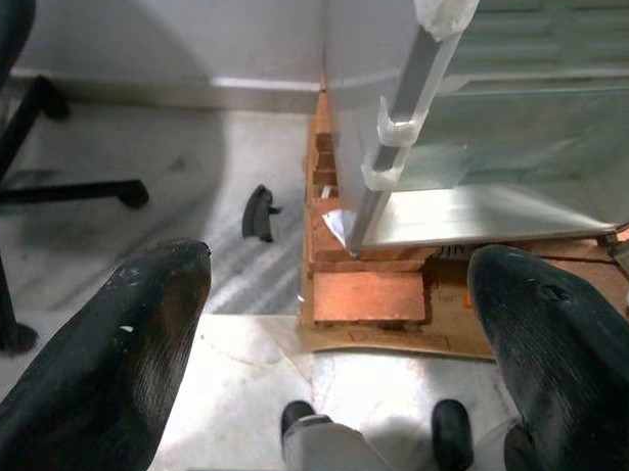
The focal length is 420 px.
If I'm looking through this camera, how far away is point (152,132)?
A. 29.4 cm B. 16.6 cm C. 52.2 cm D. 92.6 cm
D
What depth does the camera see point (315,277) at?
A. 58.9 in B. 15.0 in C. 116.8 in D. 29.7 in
D
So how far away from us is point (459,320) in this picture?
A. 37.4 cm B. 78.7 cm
B
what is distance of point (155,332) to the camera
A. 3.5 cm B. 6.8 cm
B
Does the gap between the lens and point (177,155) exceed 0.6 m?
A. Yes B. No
A
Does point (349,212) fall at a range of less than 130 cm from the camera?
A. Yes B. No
A
